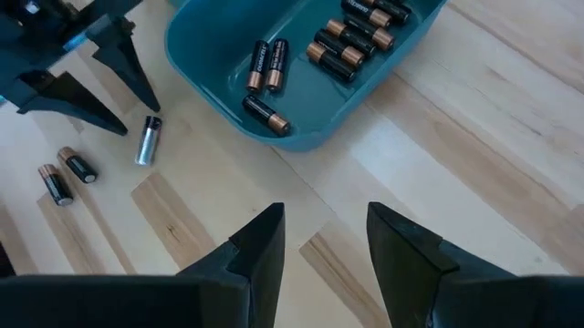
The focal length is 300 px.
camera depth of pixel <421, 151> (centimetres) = 23.8
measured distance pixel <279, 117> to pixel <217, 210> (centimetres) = 9.9
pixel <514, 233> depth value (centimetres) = 21.1
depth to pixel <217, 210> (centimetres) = 26.6
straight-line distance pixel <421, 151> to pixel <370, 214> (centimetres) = 16.2
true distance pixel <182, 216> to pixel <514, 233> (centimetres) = 26.8
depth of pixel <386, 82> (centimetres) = 25.8
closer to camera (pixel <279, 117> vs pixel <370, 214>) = pixel <370, 214>
